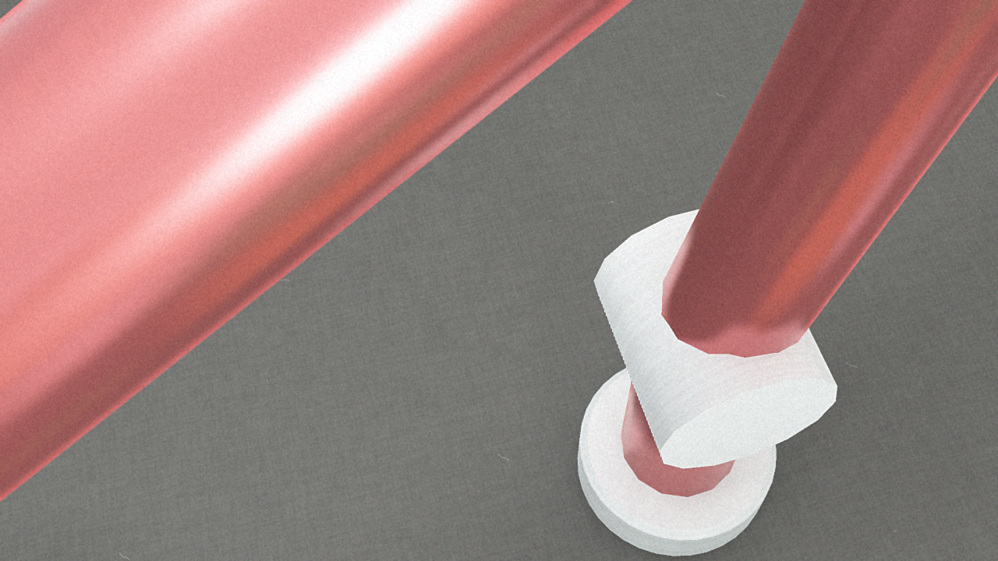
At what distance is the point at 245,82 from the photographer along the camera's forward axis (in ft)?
0.534

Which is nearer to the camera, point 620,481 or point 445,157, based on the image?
point 620,481

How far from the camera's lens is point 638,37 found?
0.797 metres

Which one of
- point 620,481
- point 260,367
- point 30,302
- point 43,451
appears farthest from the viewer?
point 260,367

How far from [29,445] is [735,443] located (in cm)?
36.2

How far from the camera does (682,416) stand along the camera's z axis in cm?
45.8

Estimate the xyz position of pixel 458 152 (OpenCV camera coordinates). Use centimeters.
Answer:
(-2.7, -8.5, 74.8)

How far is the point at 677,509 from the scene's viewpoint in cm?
58.4

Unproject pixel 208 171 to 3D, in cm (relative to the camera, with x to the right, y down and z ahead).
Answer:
(-4.3, -1.6, 16.7)

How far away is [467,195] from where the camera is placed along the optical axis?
730 mm

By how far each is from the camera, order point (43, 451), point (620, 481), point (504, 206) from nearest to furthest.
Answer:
1. point (43, 451)
2. point (620, 481)
3. point (504, 206)

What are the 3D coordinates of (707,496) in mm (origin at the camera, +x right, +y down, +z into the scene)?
(109, 113, 588)

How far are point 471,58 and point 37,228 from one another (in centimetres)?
6.9

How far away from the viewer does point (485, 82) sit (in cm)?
17.8

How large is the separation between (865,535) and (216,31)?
1.767 ft

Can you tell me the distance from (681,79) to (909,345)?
238mm

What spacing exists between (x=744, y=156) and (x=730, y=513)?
0.845 ft

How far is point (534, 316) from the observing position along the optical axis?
2.243ft

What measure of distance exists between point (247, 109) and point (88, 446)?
0.534 meters

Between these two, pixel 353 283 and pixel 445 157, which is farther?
pixel 445 157

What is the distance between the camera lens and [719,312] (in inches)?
17.20

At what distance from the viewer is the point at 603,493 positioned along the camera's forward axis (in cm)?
59.1

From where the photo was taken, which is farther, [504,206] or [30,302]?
[504,206]
